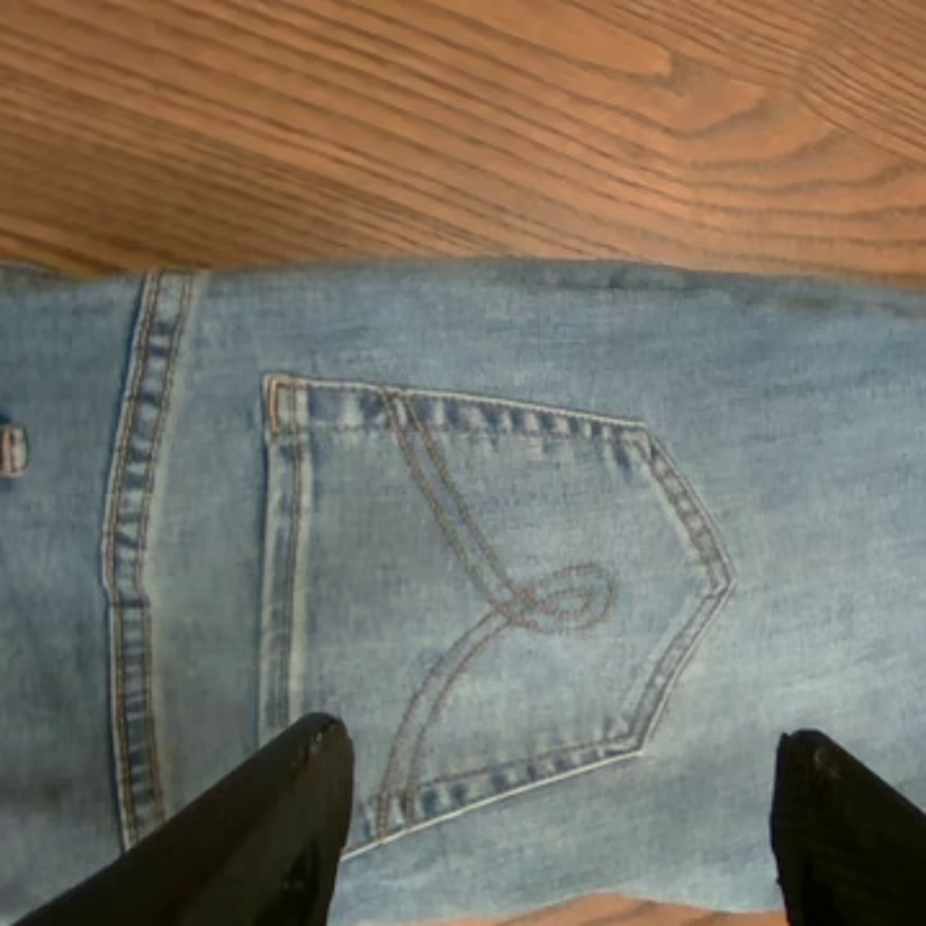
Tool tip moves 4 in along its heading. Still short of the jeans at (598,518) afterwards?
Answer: Yes
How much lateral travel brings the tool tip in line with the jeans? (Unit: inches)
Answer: Right 0.4 in
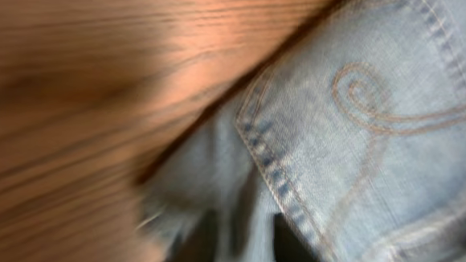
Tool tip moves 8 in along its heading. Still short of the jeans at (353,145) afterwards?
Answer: No
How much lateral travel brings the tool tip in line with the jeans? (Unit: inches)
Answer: Right 3.0 in
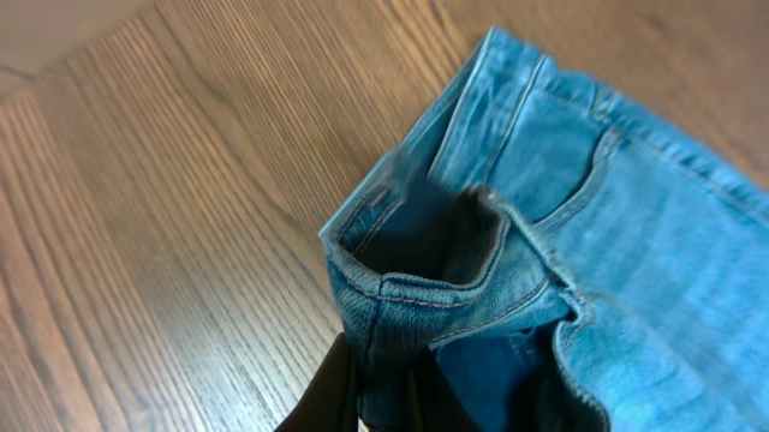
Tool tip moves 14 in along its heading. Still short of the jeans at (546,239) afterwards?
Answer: No
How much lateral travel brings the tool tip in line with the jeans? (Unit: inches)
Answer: Right 4.0 in
